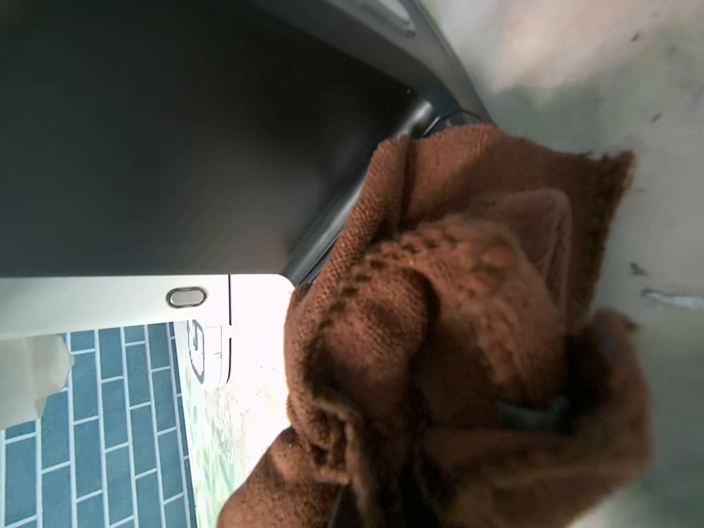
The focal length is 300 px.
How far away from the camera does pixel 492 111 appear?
0.100m

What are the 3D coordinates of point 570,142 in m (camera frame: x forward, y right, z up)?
(0.082, 0.064, 0.033)

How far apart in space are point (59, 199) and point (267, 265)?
80mm

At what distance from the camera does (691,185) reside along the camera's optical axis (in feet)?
0.206

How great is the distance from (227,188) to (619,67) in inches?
4.71

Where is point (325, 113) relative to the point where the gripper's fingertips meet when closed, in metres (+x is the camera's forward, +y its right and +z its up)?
(0.000, -0.016, 0.096)

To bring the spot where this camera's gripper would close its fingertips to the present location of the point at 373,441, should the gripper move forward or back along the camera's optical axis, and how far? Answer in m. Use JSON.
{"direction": "back", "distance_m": 0.028}

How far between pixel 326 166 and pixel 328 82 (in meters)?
0.030

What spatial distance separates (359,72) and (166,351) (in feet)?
2.588

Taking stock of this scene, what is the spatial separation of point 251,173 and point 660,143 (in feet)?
0.378

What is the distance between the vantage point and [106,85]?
0.237ft

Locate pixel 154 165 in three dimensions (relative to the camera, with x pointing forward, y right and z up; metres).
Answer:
(0.092, -0.057, 0.026)

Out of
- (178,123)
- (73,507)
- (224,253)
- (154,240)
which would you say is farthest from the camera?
(73,507)

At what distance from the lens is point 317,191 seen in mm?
123

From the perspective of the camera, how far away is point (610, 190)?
0.074 meters

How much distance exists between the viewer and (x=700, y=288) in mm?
62

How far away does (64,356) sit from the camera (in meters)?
0.313

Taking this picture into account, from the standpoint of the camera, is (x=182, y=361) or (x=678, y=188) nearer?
(x=678, y=188)

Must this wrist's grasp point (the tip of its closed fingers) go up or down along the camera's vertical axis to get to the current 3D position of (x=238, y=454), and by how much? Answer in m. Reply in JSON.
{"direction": "down", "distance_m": 0.154}

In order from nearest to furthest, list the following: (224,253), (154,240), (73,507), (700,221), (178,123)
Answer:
(700,221)
(178,123)
(154,240)
(224,253)
(73,507)

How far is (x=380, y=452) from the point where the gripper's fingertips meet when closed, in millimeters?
32

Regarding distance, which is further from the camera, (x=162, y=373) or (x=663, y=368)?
(x=162, y=373)

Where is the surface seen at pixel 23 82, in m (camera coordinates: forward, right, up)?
(0.068, -0.067, 0.034)

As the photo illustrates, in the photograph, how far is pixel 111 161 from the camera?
0.088 m

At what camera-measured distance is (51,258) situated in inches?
4.32

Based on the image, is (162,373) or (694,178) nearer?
(694,178)
